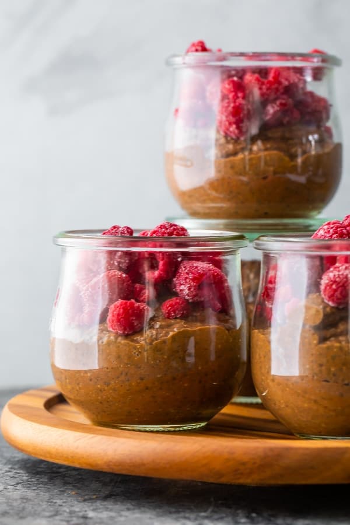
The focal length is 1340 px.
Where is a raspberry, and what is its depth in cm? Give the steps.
Position in the image: (203, 284)
Opposite edges: (178, 269), (230, 301)
Size in pixels = sqrt((230 - 178)^2 + (301 - 269)^2) = 61 px
Physical size: about 2.5 cm
Distance from the camera = focal length * physical size / size in pixels = 1340 * 2.5 / 61 = 54.9 cm
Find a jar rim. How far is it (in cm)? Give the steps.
Position in the image: (147, 242)
Opposite edges: (53, 239), (247, 241)
Size in pixels = sqrt((247 - 53)^2 + (241 - 239)^2) = 194 px
Physical size: about 8.0 cm
Distance from the camera = focal length * physical size / size in pixels = 1340 * 8.0 / 194 = 55.3 cm
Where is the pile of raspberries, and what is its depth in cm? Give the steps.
Position in the image: (145, 283)
Opposite edges: (72, 291), (223, 273)
Size in pixels = sqrt((223 - 72)^2 + (291 - 273)^2) = 152 px
Physical size: about 6.3 cm
Distance from the camera = focal length * physical size / size in pixels = 1340 * 6.3 / 152 = 55.5 cm
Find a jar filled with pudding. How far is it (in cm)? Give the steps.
Position in the image: (149, 326)
Opposite edges: (140, 429), (157, 226)
Size in pixels = sqrt((157 - 140)^2 + (429 - 226)^2) = 204 px
Physical size: about 8.4 cm
Distance from the camera = focal length * physical size / size in pixels = 1340 * 8.4 / 204 = 55.2 cm
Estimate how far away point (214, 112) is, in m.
0.614
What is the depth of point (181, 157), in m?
0.631
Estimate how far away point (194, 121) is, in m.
0.622
